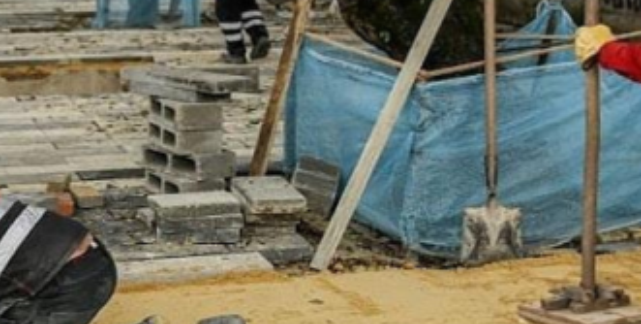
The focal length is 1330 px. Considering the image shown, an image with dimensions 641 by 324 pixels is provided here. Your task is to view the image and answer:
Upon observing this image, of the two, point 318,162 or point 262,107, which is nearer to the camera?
point 318,162

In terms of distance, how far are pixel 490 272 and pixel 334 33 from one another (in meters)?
8.23

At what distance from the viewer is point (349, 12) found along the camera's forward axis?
8522mm

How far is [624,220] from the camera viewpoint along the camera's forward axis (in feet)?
23.2

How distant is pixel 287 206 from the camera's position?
678 centimetres

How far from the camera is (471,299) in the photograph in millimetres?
5987

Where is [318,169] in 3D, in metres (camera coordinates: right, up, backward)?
(-0.01, -0.04, -7.41)

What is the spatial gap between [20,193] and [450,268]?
2.46 metres

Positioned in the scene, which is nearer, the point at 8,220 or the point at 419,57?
the point at 8,220

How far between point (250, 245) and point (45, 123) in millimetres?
3565

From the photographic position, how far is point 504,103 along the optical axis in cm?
669

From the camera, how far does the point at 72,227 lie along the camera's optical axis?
14.8 ft

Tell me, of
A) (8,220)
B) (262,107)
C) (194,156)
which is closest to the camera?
(8,220)

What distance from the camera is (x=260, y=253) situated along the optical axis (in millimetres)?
6520

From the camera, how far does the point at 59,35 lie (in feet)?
46.7

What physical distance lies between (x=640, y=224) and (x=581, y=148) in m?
0.58

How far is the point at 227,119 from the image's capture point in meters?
9.85

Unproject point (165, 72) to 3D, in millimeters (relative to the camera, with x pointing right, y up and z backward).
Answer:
(-884, 508, -7520)

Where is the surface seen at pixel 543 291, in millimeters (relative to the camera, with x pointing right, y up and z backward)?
(1011, -590, -6119)

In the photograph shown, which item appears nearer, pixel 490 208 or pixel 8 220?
pixel 8 220

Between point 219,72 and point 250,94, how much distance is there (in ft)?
9.40

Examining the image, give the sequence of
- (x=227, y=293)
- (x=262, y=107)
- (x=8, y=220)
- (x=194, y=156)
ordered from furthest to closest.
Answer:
(x=262, y=107) > (x=194, y=156) > (x=227, y=293) > (x=8, y=220)

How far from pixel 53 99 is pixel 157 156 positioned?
147 inches
